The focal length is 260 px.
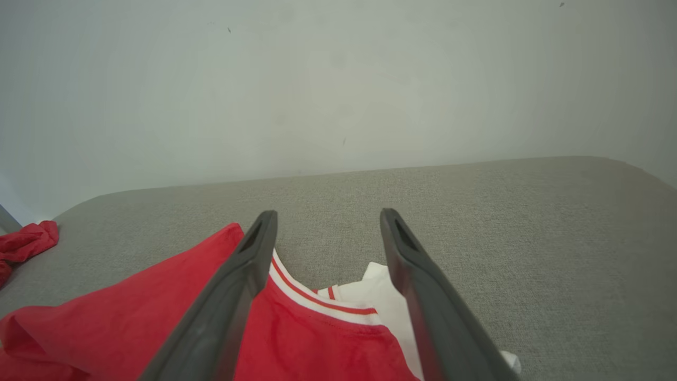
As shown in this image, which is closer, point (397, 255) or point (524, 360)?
point (397, 255)

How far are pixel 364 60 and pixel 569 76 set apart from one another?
1.160 ft

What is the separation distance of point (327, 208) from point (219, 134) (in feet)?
1.257

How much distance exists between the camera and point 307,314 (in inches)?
7.68

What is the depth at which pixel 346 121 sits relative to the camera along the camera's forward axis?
0.526 m

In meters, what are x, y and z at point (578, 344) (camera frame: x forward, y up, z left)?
(0.167, -0.105, -0.163)

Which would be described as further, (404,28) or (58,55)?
(58,55)

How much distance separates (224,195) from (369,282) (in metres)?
0.293

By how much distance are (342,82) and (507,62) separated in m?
0.285

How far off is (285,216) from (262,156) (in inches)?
11.98

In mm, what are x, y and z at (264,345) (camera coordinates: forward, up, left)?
(186, -112, 53)

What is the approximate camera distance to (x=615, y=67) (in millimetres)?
407

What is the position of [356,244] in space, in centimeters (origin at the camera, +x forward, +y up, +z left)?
(27.1, -5.7, -1.9)

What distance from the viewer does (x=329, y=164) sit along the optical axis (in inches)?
22.91

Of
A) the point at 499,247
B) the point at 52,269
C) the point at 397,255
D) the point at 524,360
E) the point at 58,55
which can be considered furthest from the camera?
the point at 58,55

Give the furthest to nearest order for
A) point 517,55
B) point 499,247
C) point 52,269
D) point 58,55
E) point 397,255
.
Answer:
point 58,55
point 517,55
point 52,269
point 499,247
point 397,255

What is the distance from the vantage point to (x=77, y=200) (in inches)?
30.06

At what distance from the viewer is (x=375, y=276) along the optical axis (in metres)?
0.221

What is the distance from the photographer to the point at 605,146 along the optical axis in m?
0.476

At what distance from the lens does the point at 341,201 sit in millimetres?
345

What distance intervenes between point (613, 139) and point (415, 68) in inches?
15.75

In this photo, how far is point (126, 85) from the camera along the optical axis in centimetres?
55.0

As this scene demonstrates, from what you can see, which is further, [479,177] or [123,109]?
[123,109]
